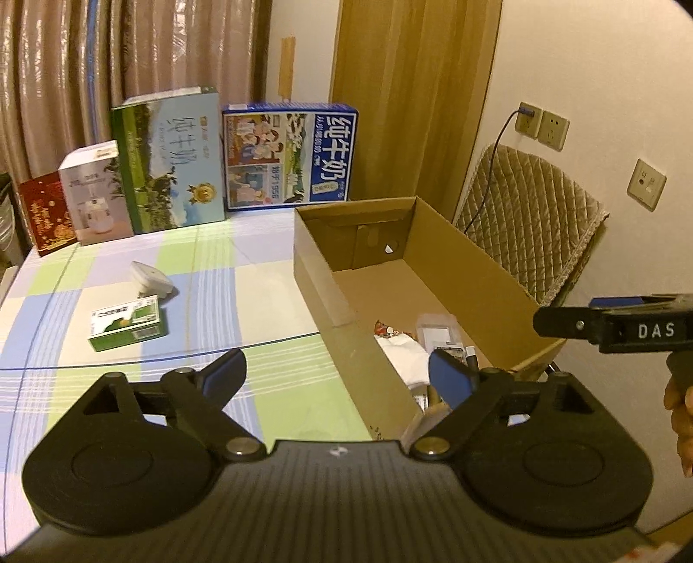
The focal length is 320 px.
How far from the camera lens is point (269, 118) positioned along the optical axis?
571 millimetres

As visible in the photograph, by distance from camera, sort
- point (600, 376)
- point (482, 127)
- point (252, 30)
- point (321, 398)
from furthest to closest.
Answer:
point (252, 30) > point (482, 127) > point (600, 376) > point (321, 398)

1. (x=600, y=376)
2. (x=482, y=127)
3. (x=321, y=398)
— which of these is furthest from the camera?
(x=482, y=127)

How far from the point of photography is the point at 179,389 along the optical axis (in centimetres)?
8.1

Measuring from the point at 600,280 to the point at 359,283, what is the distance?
1.993ft

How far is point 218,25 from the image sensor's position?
1028mm

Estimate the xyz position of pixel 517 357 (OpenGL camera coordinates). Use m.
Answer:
(0.231, -0.106, -0.364)

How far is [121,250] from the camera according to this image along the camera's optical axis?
1.734 feet

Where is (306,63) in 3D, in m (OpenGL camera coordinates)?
(-0.089, 0.593, -0.769)

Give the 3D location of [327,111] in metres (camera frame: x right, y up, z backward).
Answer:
(-0.022, 0.330, -0.595)

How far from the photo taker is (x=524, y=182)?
2.355 feet

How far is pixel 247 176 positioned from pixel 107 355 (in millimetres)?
440

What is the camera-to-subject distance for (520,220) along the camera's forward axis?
0.74 m

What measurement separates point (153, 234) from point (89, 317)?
238 millimetres

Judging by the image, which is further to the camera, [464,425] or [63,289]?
[63,289]

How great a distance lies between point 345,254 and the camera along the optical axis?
0.53 meters

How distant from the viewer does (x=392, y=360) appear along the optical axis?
1.114 ft

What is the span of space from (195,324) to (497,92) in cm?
97.3

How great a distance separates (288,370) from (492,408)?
343mm

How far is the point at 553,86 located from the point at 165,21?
1.43 meters

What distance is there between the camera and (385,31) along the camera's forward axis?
0.60 metres

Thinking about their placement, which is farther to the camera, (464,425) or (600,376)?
(600,376)

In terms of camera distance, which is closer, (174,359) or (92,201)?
(174,359)
